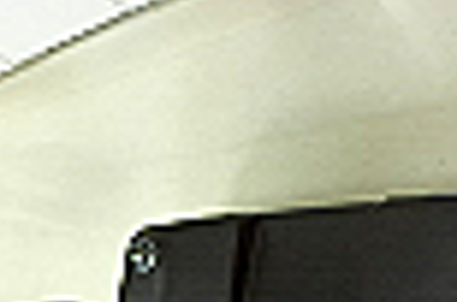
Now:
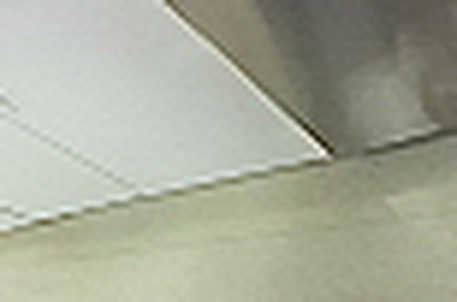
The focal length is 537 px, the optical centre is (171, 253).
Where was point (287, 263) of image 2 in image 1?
[279, 55]
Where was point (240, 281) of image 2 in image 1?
[233, 82]
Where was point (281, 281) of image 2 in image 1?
[274, 73]
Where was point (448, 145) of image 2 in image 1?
out of view
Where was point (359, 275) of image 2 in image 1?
[348, 51]
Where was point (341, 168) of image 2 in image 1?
out of view
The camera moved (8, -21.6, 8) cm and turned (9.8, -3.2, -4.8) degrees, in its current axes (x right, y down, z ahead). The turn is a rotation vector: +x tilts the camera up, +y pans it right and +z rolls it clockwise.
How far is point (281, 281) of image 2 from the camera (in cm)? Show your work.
Same point in image 1: (274, 73)
Lens distortion: small
Corrected for the turn = (274, 73) rotated by (-9.8, 3.2, 4.8) degrees = (311, 179)
Shift in y = 179 - 281 = -102 px
Pixels from centre = 179 - 253 = -74 px
Depth = (focal length · move down - pixels from centre · move ahead) / shift = (537 · (-21.6) - (-74) · 8) / (-102) = (-11599.2 - (-592)) / (-102) = -11007.2 / (-102) = 107.9 cm
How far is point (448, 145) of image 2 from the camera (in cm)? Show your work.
Same point in image 1: out of view, so can't triangulate
Depth by eye ≈ 92.2 cm
